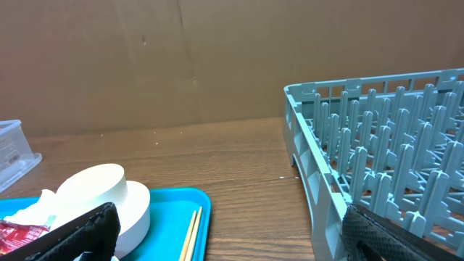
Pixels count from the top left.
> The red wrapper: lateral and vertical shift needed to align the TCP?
286mm left, 189mm down
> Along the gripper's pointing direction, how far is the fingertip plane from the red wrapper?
154mm
